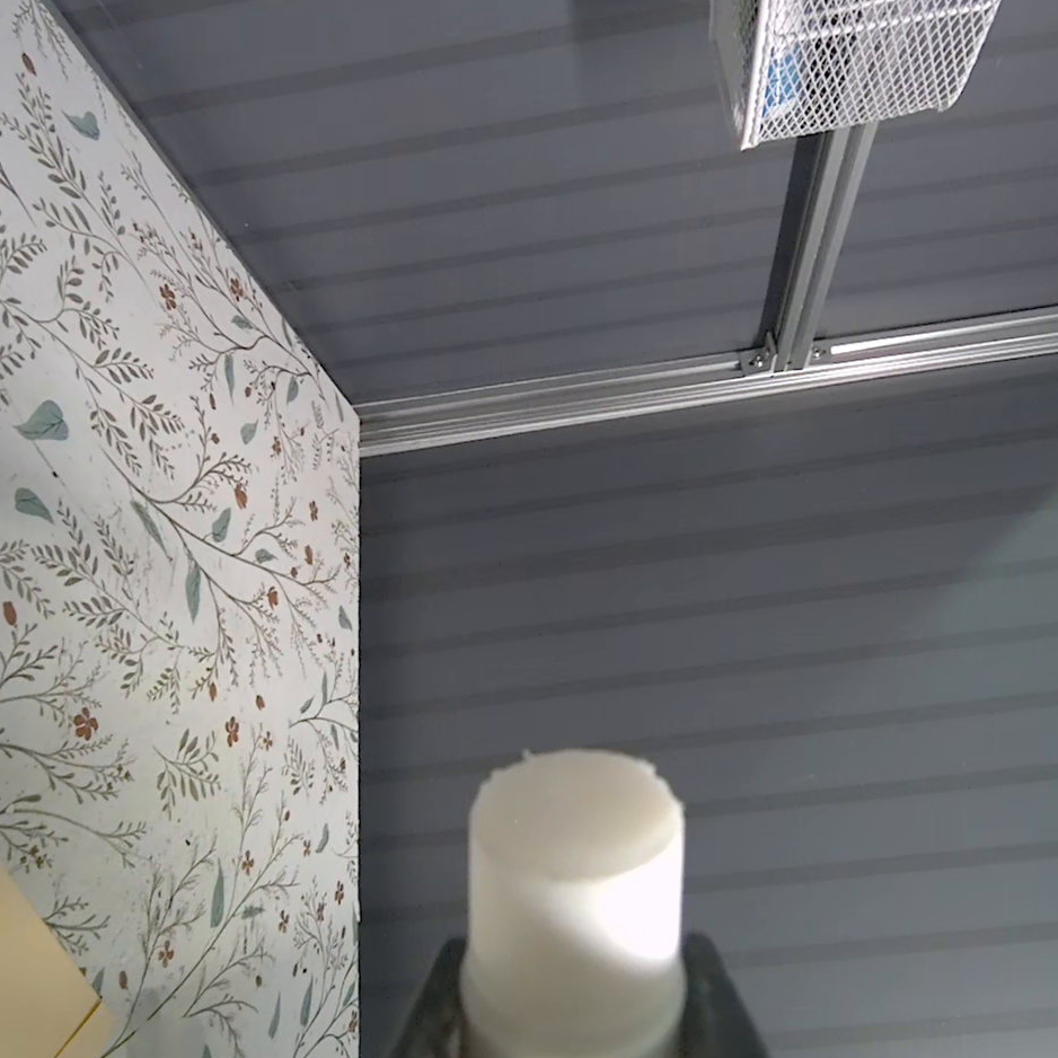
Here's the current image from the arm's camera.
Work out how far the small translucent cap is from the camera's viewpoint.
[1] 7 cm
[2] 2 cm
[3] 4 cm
[1]
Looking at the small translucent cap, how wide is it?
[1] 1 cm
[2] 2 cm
[2]
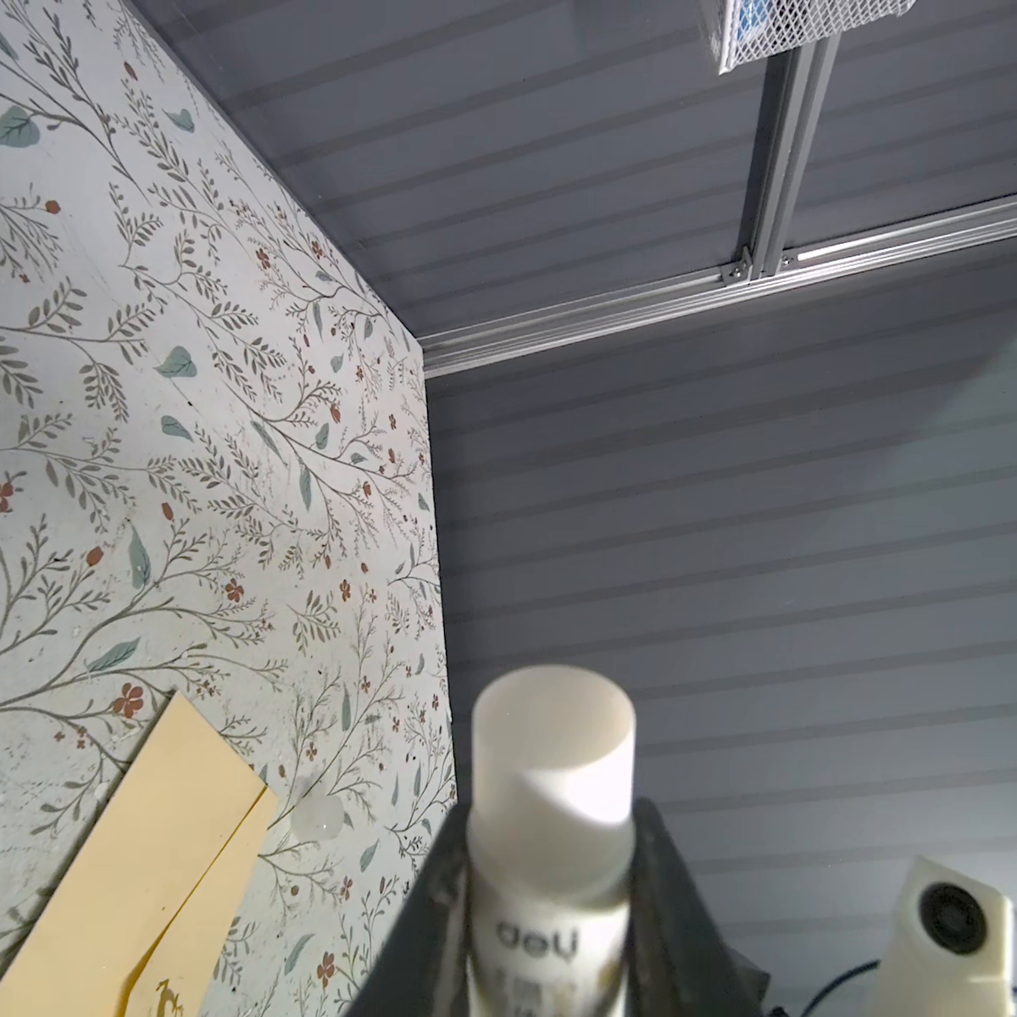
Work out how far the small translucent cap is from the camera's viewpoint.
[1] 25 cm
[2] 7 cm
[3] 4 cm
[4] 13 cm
[2]
